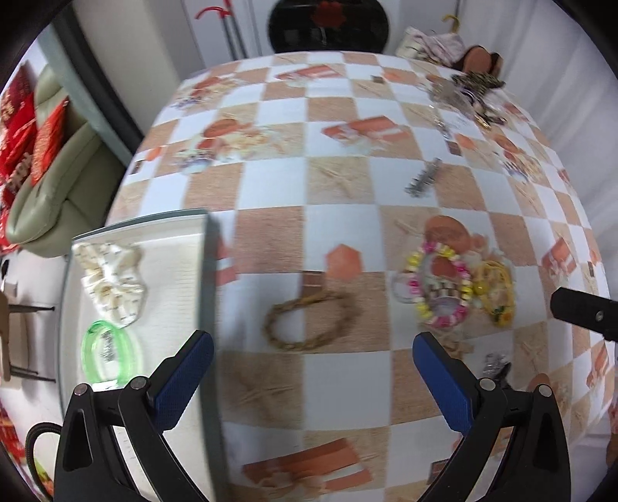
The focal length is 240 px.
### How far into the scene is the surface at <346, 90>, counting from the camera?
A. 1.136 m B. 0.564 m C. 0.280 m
C.

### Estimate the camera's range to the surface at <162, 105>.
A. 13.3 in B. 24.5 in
B.

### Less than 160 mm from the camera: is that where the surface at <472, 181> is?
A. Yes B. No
B.

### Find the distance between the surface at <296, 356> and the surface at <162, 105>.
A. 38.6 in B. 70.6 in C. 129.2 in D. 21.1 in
A.

